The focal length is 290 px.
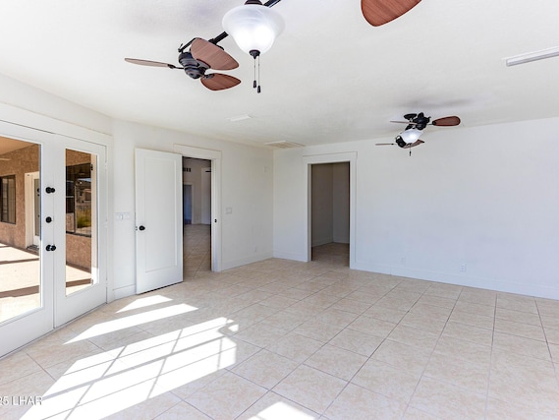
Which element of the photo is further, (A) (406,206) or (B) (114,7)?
(A) (406,206)

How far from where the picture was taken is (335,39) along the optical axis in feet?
6.96

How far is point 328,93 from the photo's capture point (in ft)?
10.6

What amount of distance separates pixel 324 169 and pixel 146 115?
5939mm

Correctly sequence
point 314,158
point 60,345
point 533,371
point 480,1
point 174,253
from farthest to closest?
point 314,158 > point 174,253 > point 60,345 > point 533,371 > point 480,1

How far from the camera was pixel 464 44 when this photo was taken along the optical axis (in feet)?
7.14

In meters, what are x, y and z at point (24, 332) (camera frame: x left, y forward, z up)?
(2.52, 2.92, -1.21)

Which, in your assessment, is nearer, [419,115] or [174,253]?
[419,115]

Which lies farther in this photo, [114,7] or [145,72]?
[145,72]

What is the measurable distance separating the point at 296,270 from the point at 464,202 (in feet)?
10.7

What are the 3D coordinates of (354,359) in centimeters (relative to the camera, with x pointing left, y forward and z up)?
(-69, 264, -137)

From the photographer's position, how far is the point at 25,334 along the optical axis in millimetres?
2930

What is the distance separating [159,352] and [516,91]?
4.62m

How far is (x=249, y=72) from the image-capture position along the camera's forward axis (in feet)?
8.79

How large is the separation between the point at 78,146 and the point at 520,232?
6.30 m

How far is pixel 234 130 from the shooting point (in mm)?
5003

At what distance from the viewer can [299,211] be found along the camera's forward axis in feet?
21.9

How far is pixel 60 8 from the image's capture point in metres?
1.81

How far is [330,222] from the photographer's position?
935 centimetres

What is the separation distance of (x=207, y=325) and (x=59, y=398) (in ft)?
4.72

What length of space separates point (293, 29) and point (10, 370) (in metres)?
3.58

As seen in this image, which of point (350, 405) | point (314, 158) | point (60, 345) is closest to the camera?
point (350, 405)

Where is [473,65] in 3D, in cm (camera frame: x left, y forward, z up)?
(-171, 251, 128)
